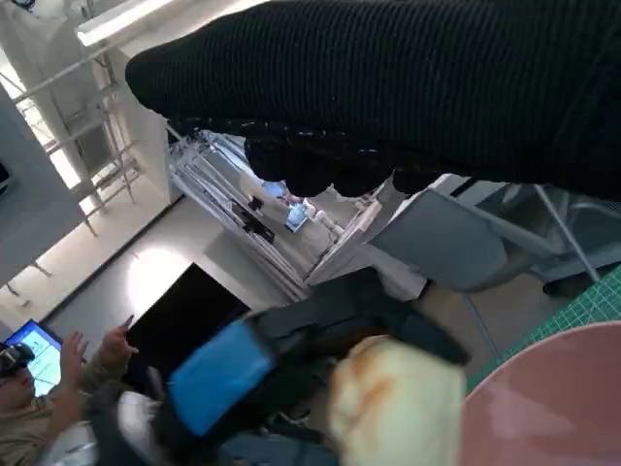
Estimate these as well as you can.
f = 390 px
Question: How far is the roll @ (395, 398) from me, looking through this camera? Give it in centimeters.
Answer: 12.8 centimeters

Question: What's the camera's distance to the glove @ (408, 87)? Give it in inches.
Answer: 3.1 inches

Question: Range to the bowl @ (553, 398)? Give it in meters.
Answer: 0.233 meters

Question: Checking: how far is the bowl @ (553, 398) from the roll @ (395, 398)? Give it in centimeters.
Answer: 16.4 centimeters

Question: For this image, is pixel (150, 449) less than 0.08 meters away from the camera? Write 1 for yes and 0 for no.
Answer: 0

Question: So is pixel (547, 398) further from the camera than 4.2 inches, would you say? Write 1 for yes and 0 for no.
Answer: 1

